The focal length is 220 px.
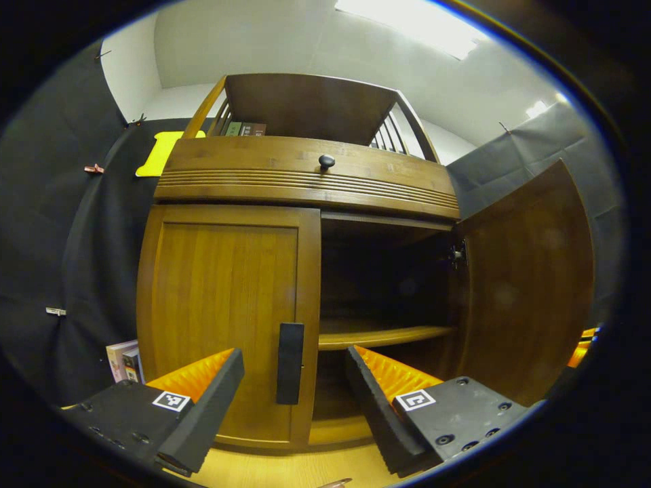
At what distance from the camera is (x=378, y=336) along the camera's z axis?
1.085 ft

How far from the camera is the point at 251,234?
11.43 inches

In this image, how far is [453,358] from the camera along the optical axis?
312 millimetres

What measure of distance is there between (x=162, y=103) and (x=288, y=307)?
1.682 m

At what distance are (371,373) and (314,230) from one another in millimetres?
237

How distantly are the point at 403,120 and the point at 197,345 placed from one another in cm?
203.3

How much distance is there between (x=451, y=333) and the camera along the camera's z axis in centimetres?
34.3

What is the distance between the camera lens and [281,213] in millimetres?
305

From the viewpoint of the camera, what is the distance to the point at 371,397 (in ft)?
0.267

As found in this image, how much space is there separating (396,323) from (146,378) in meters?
0.520

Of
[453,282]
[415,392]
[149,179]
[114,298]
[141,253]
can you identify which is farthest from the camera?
[149,179]

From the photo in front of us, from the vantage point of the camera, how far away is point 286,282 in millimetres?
287

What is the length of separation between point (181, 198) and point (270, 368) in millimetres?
321

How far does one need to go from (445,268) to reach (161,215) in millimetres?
538

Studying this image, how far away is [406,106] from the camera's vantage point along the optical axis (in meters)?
0.531

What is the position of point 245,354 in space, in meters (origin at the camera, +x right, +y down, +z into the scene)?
(-0.105, 0.175, 0.251)

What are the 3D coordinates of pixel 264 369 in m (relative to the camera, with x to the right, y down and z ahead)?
(-0.078, 0.201, 0.250)

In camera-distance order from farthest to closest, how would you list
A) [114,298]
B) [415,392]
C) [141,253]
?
[114,298] > [141,253] > [415,392]

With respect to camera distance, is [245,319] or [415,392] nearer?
[415,392]

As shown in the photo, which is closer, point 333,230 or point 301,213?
point 301,213

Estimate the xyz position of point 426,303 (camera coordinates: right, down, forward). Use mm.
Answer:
(242, 155, 452)

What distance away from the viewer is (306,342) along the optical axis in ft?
0.880

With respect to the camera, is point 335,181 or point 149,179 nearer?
point 335,181
